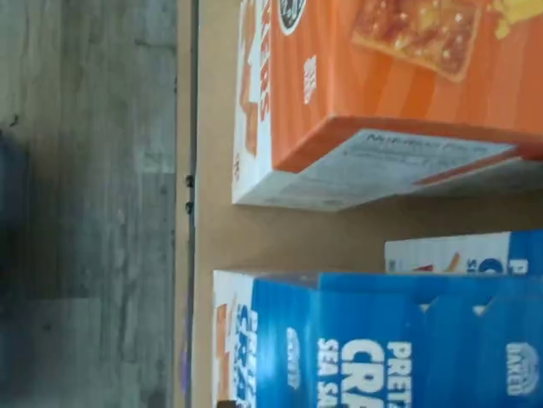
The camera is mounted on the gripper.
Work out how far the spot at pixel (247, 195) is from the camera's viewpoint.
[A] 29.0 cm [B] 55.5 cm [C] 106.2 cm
[A] 29.0 cm
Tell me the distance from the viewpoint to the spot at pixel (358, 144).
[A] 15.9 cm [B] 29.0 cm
[A] 15.9 cm
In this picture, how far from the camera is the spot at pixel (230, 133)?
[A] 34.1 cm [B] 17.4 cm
[A] 34.1 cm
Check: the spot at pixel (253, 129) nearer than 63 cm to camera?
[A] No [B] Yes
[B] Yes
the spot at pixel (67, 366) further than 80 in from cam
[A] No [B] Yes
[A] No
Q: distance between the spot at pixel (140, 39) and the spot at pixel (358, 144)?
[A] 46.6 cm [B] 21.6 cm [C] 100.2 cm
[C] 100.2 cm
